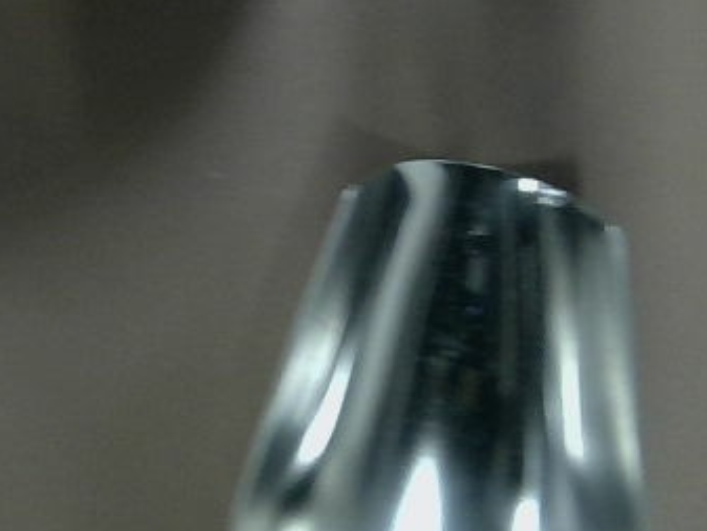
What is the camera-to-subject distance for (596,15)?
0.268 m

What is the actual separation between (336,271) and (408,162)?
0.117ft

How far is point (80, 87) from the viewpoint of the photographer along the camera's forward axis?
25.9 cm

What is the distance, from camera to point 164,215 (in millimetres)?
263

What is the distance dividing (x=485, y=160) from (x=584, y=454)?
82 mm

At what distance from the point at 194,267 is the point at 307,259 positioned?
0.031 m

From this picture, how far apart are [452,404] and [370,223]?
0.171 ft

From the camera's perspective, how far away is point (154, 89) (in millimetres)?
261

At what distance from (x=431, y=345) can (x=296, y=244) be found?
4.5 cm

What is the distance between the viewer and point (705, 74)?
10.68 inches

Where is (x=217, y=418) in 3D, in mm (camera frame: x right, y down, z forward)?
(-38, 42, 269)

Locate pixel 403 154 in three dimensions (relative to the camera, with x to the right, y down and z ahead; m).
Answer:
(0.014, -0.031, 0.266)

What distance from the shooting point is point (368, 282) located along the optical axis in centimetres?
26.0

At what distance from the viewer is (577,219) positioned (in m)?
0.261

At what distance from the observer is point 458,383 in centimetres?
25.9

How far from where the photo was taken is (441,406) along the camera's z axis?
0.259 metres

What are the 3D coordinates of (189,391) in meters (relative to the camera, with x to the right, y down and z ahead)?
(-0.045, 0.035, 0.267)

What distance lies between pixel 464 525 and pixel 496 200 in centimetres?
8.5
